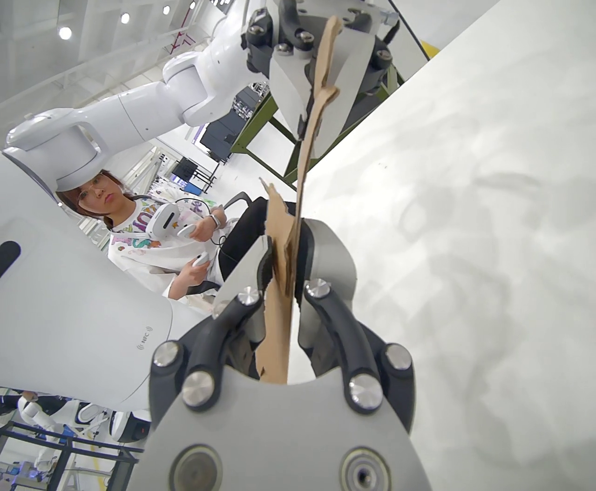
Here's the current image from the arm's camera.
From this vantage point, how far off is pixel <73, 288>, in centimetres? 29.7 centimetres from the camera.
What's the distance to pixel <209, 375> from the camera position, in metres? 0.058 metres.
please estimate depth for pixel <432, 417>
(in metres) 0.182 metres, roughly.
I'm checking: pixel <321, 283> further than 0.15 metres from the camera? Nope.
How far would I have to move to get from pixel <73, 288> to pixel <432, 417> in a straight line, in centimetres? My estimate is 46.3 centimetres.
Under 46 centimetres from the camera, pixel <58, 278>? Yep.
